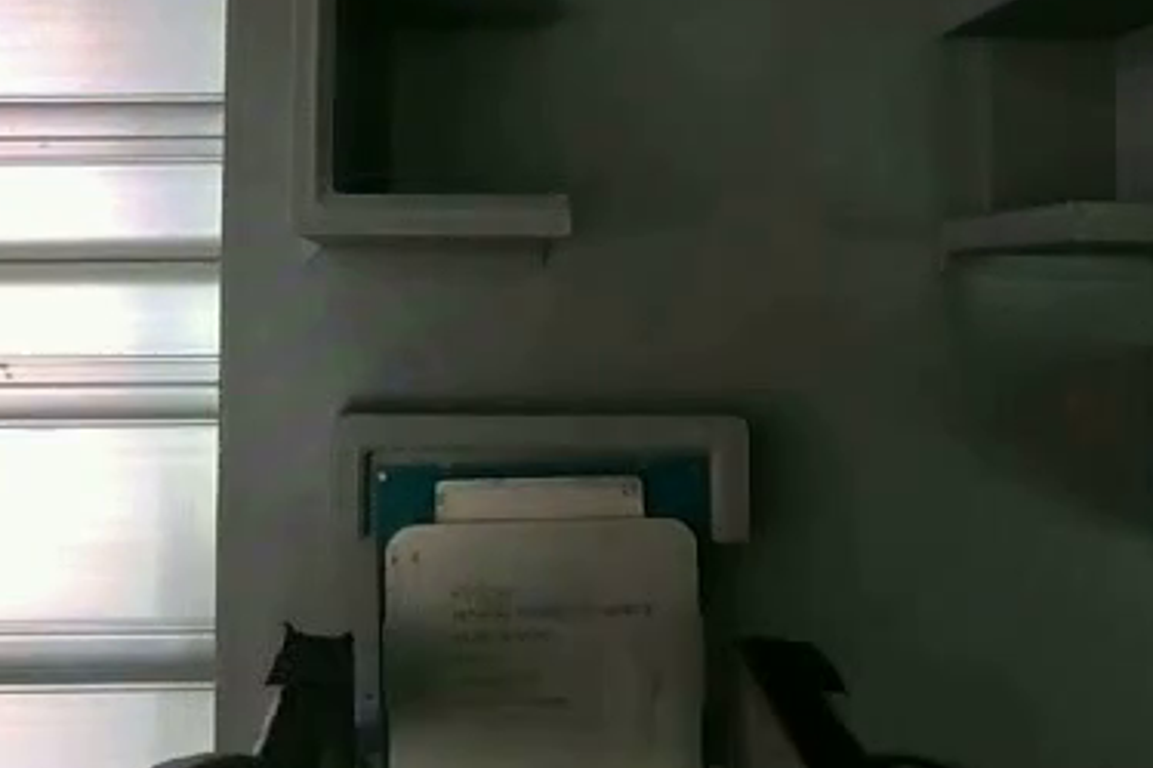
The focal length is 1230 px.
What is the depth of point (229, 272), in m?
0.18
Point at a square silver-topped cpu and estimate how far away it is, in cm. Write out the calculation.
Pixel: (541, 646)
Endpoints: (383, 663), (701, 663)
Size in the image = 701 - 383 = 318 px
True size ≈ 4.3 cm
Depth = focal length * true size / size in the image = 1230 * 4.3 / 318 = 16.6 cm
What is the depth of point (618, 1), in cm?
18.3
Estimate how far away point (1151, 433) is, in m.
0.18
